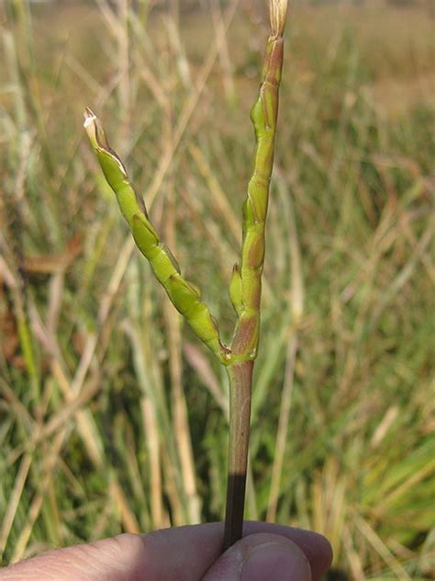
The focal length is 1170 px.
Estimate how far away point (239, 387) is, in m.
0.23
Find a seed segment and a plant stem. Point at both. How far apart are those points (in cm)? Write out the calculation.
Seed segment: pixel (153, 243), depth ≈ 21.5 cm
Plant stem: pixel (237, 447), depth ≈ 23.0 cm
Offset across the image ≈ 4.3 cm
Depth offset = 23.0 - 21.5 = 1.5 cm
Straight-line distance = sqrt(offset across the image^2 + depth offset^2) = sqrt(4.3^2 + 1.5^2) = 4.6 cm
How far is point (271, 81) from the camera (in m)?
0.21
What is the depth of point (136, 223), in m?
0.21
